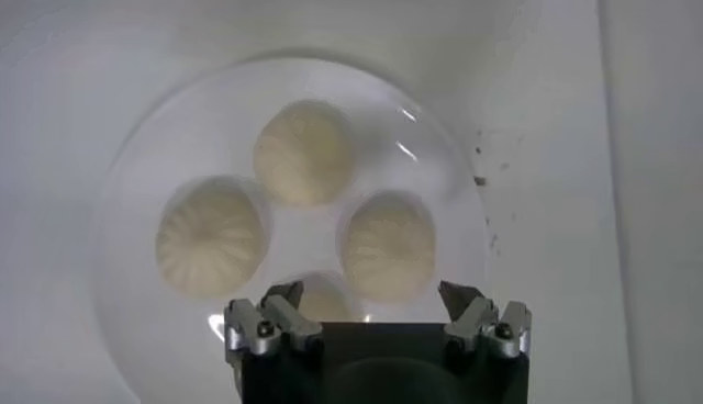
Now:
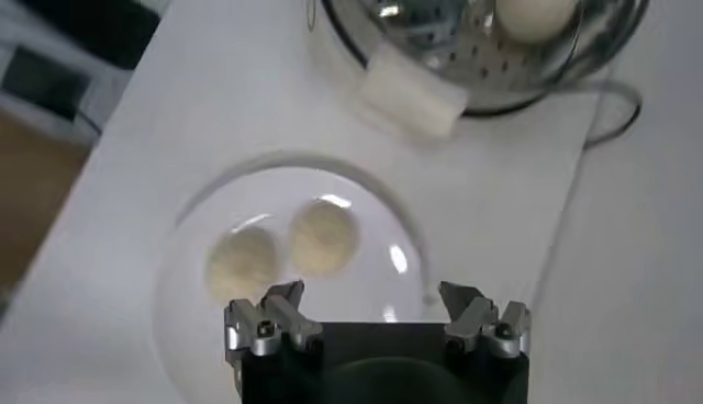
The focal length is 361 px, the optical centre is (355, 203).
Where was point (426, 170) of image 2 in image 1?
[385, 23]
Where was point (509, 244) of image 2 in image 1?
[526, 87]
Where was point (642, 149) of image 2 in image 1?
out of view
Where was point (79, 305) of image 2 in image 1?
out of view
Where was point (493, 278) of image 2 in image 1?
[520, 137]
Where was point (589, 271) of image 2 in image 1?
[641, 90]
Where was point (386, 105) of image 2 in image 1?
out of view
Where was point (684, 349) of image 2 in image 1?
out of view
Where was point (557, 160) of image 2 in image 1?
out of view
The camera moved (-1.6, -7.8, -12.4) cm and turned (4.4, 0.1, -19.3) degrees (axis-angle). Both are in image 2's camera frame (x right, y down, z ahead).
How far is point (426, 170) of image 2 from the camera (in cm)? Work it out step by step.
Same point in image 1: (385, 23)
Lens distortion: small
Corrected for the turn = (385, 23) rotated by (-4.4, -0.1, 19.3) degrees = (435, 75)
Shift in y = 75 - 170 = -95 px
Pixels from centre = 75 - 203 = -128 px
Depth = (focal length × move down - pixels from centre × move ahead) / shift = (361 × (-7.8) - (-128) × (-12.4)) / (-95) = (-2815.8 - 1587.2) / (-95) = -4403 / (-95) = 46.3 cm
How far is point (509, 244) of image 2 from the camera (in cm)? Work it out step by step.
Same point in image 1: (526, 87)
Lens distortion: small
Corrected for the turn = (526, 87) rotated by (-4.4, -0.1, 19.3) degrees = (546, 178)
Shift in y = 178 - 244 = -66 px
Pixels from centre = 178 - 203 = -25 px
Depth = (focal length × move down - pixels from centre × move ahead) / shift = (361 × (-7.8) - (-25) × (-12.4)) / (-66) = (-2815.8 - 310) / (-66) = -3125.8 / (-66) = 47.4 cm
